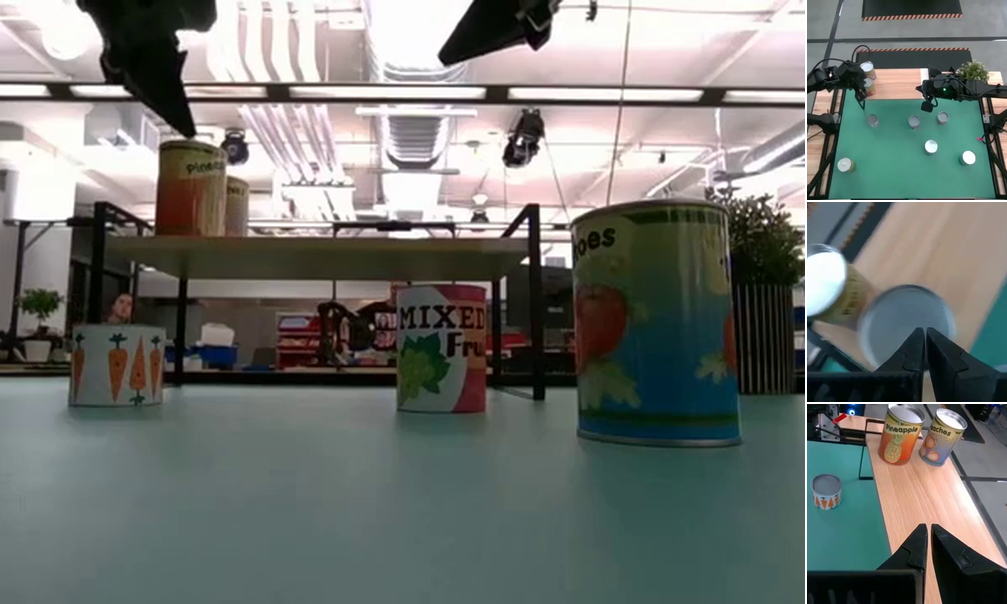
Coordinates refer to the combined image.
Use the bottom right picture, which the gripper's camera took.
- est. distance the pineapple can at pixel 900,434 to the spot at 897,416: 3 centimetres
- range the spot at 822,422 to the spot at 819,520: 33 centimetres
- the spot at 836,429/the pineapple can at pixel 900,434 farther from lens: The spot at 836,429
- depth to the spot at 978,473: 215 centimetres
- the spot at 822,422 camera range: 56 centimetres
- the spot at 903,510 depth (from camera): 31 centimetres
